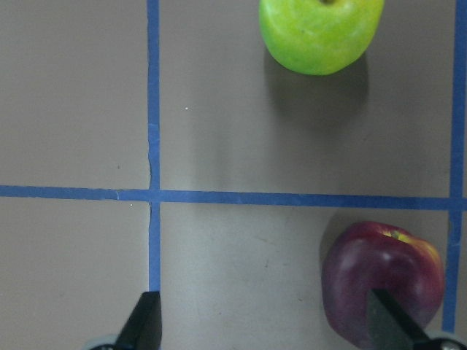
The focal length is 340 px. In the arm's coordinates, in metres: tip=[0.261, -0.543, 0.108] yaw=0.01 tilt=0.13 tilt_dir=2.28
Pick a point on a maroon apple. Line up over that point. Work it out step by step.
Maroon apple: pixel (375, 254)
Where the gripper would land: (264, 243)
Error right in the picture ≈ 0.071 m
Error up in the picture ≈ 0.005 m (measured parallel to the ground, though from here the point appears below the landing spot)
Picture right, in the arm's axes = (cos(yaw), sin(yaw)) = (cos(0.01), sin(0.01)) = (1.000, 0.010)
Picture up, in the arm's axes = (-sin(yaw), cos(yaw)) = (-0.010, 1.000)
Move = error right · picture right + error up · picture up = 0.071 · (1.000, 0.010) + 0.005 · (-0.010, 1.000) = (0.071, 0.006) m
Goal = tip + move = (0.261, -0.543) + (0.071, 0.006) = (0.332, -0.537) m
Distance to move = √(0.071² + 0.006²) = 0.071 m
Already lined up (within 0.02 m)? 0.071 ≥ 0.02, so no
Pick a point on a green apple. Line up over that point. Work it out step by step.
Green apple: pixel (314, 36)
Where the gripper would land: (264, 243)
Error right in the picture ≈ 0.033 m
Error up in the picture ≈ 0.140 m
Picture right, in the arm's axes = (cos(yaw), sin(yaw)) = (cos(0.01), sin(0.01)) = (1.000, 0.010)
Picture up, in the arm's axes = (-sin(yaw), cos(yaw)) = (-0.010, 1.000)
Move = error right · picture right + error up · picture up = 0.033 · (1.000, 0.010) + 0.140 · (-0.010, 1.000) = (0.032, 0.140) m
Goal = tip + move = (0.261, -0.543) + (0.032, 0.140) = (0.293, -0.403) m
Distance to move = √(0.032² + 0.140²) = 0.144 m
Already lined up (within 0.02 m)? 0.144 ≥ 0.02, so no
